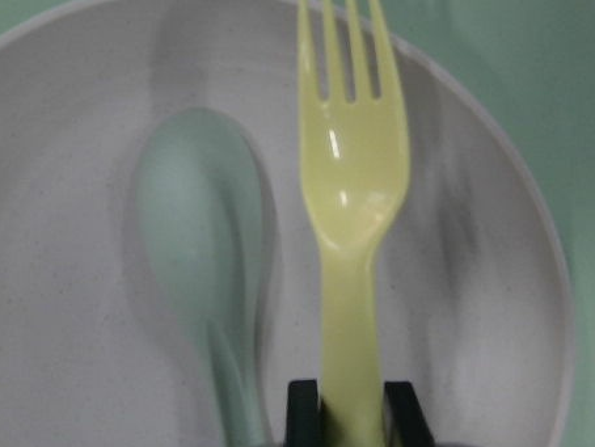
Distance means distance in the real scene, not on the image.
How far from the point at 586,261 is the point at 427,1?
3.67 inches

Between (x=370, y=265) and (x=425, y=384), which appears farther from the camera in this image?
(x=425, y=384)

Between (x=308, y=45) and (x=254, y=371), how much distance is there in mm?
103

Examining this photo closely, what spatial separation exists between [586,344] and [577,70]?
85 millimetres

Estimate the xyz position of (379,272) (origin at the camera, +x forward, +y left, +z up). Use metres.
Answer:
(0.187, -0.025, -0.015)

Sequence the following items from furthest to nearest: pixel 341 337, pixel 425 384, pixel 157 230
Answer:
pixel 425 384 → pixel 157 230 → pixel 341 337

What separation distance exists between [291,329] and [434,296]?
4.5cm

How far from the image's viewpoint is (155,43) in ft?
0.539

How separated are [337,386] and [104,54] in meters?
0.106

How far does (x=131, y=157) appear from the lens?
0.586 ft

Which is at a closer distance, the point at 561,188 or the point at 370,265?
the point at 370,265

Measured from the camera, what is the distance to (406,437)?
0.427ft

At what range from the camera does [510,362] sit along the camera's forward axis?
0.190 m

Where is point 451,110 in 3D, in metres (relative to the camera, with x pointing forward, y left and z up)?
(0.162, -0.041, 0.030)

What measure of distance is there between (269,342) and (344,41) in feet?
0.310

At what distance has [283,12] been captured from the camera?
155 millimetres

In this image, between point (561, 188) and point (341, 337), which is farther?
point (561, 188)

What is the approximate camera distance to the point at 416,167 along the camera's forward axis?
0.577ft

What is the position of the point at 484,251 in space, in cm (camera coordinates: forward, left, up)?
(17.8, -5.5, -0.8)

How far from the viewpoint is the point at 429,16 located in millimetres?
177

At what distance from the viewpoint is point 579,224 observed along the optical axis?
186 mm

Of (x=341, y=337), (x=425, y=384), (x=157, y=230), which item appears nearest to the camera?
(x=341, y=337)

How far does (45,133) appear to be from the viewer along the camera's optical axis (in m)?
0.174
